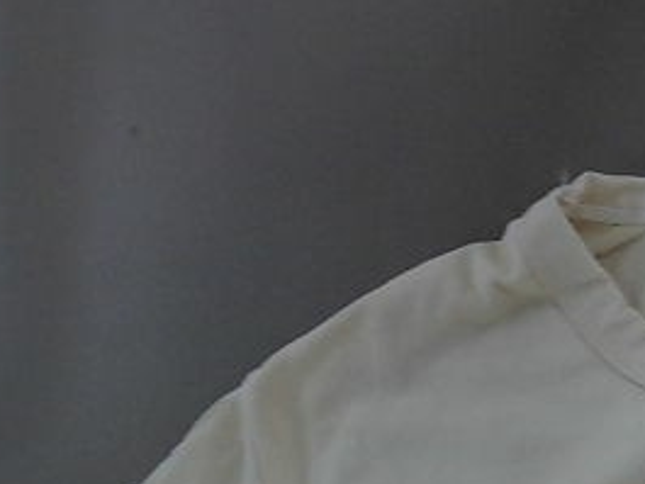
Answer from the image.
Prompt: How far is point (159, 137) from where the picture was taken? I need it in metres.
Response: 0.470 metres from the camera.

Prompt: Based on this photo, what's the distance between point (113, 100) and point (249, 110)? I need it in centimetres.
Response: About 6.9 centimetres apart.

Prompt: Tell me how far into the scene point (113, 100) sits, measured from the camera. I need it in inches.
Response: Depth: 19.2 inches.

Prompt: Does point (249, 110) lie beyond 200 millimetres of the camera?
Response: yes

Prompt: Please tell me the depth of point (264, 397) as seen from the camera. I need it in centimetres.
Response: Estimated at 39.0 centimetres.

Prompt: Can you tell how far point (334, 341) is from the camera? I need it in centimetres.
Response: Maybe 39.2 centimetres.

